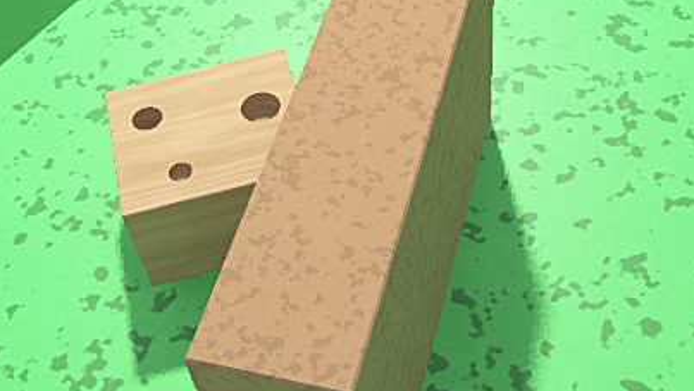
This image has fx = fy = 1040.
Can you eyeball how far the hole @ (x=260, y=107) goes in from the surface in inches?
About 0.3 inches.
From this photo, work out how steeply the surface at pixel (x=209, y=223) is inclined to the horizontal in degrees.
About 90°.
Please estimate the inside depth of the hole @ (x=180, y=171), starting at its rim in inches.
About 0.2 inches.
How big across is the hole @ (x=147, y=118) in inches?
About 0.5 inches.
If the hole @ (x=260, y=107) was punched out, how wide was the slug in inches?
About 0.6 inches.
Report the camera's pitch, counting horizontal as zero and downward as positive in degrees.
About 52°.
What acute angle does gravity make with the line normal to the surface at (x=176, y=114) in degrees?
About 0°.
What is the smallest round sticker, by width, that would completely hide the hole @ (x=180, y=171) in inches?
About 0.4 inches.
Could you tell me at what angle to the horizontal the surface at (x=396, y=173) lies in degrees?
About 0°.
